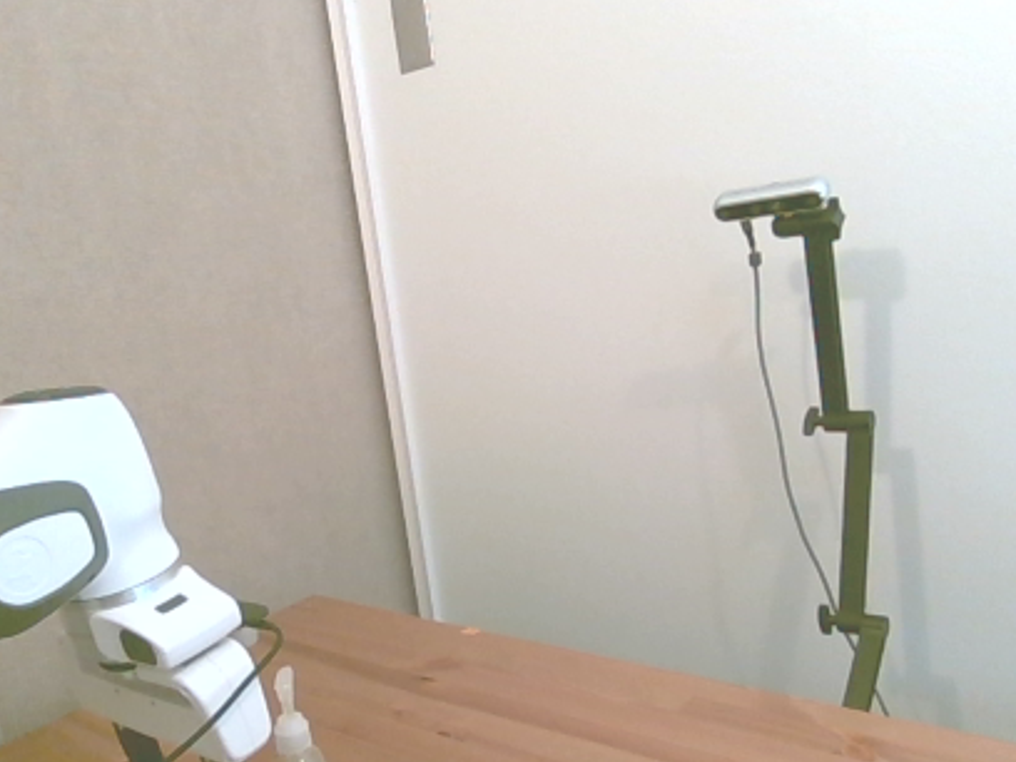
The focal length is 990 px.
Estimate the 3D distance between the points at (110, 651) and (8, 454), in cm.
14.5
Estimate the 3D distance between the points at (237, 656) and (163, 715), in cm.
8.2
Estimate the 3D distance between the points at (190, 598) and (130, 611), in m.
0.04
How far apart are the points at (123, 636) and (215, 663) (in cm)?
6.2
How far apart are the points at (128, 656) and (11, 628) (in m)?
0.09
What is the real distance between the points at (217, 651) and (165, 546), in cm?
8.1
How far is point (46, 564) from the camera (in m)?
0.57
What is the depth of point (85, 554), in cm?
59.3
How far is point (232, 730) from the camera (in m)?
0.64
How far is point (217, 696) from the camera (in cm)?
63.0
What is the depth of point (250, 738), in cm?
64.6
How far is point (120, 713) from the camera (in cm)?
72.0
